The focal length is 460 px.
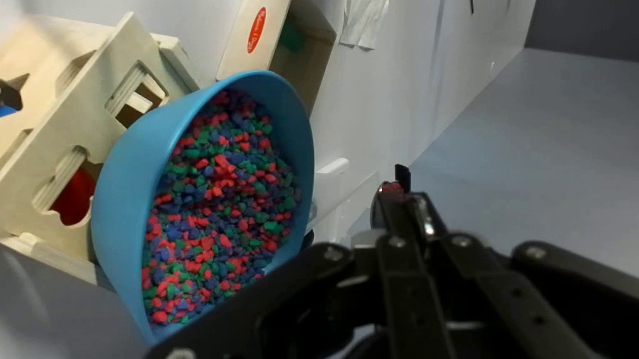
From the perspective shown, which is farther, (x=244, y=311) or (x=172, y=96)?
(x=172, y=96)

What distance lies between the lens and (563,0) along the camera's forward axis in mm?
3306

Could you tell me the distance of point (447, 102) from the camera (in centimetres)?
160.3

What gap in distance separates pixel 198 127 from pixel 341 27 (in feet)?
1.827

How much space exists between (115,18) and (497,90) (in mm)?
2207

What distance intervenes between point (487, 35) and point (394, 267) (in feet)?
6.986

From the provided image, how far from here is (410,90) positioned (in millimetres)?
1179

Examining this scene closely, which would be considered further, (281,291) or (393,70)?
(393,70)

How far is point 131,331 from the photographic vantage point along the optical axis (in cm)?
48.7

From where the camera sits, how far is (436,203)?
1.208m

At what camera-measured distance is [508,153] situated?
155.9cm

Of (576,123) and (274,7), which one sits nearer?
(274,7)

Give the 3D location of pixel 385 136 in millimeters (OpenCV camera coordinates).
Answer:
(160, -105, 1097)

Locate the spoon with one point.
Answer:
[377, 210]

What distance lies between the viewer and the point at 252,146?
0.300m

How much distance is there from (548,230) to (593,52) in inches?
111.86

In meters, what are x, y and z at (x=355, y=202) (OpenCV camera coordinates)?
(0.079, 0.051, 1.005)

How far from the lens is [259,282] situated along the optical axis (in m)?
0.110
